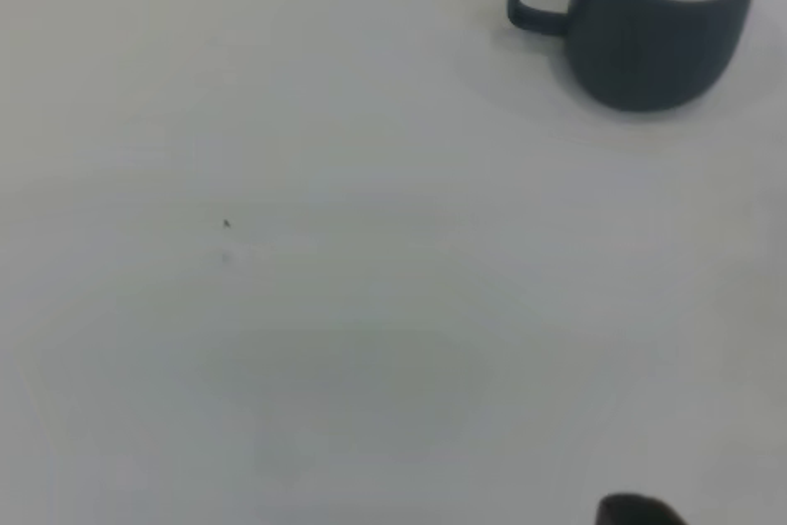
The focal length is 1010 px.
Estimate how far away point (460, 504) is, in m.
0.485
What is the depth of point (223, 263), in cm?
54.8
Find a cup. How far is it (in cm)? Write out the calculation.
Location: (653, 32)
Edges: (508, 18), (746, 18)
Span in pixels = 746 - 508 = 238 px
Real span ≈ 13.3 cm
Distance = focal length · real span / span in pixels = 1010 · 13.3 / 238 = 56.4 cm
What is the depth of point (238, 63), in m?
0.611
